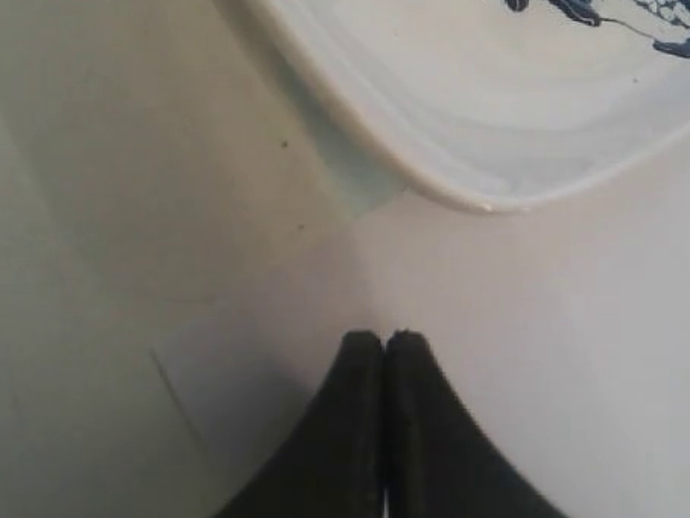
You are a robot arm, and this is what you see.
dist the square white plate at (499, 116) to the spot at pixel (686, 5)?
about 9.7 cm
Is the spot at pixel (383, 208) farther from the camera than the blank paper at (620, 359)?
nope
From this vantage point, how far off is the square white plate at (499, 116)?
about 14.1 cm
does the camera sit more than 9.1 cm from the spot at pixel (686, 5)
yep
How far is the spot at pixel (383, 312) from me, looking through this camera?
about 13.7 cm
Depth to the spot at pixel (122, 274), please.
about 11.2 cm
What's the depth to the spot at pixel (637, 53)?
about 17.8 cm
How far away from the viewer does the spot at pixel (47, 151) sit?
about 11.0 cm
